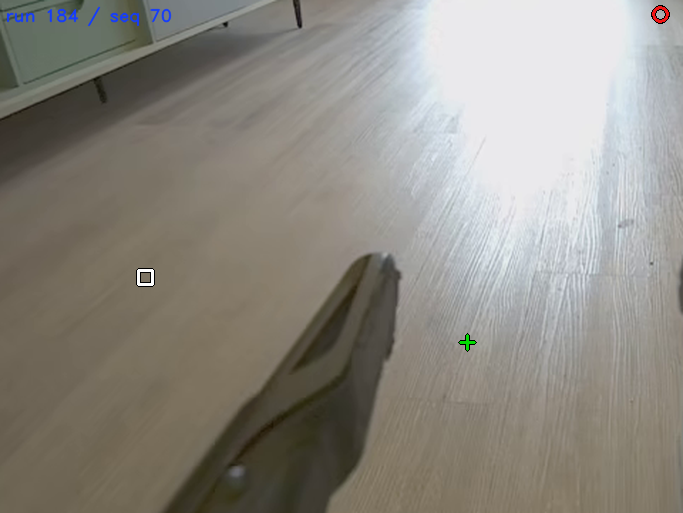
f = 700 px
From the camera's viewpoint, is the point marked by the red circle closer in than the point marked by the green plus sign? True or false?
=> false
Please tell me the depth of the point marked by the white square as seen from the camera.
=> Depth: 1.24 m.
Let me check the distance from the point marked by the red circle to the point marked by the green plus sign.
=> roughly 2.01 m
